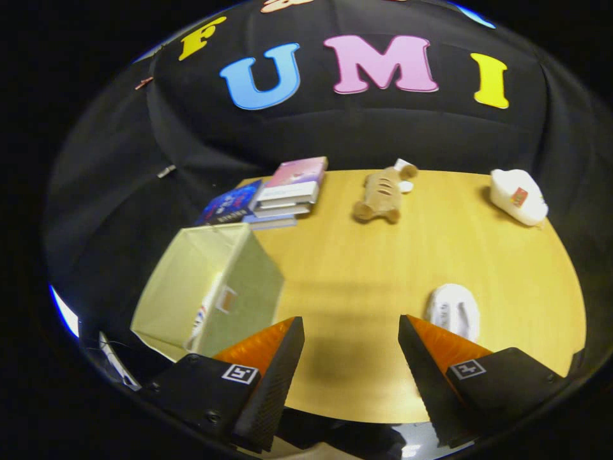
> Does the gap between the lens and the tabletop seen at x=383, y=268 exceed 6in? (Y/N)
Y.
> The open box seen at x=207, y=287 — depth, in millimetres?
463mm.
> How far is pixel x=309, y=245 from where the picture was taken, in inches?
19.4in.
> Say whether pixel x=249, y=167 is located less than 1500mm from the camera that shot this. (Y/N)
Y.
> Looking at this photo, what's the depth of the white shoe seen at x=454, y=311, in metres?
0.229m.
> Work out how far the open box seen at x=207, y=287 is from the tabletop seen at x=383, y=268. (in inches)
16.3in.
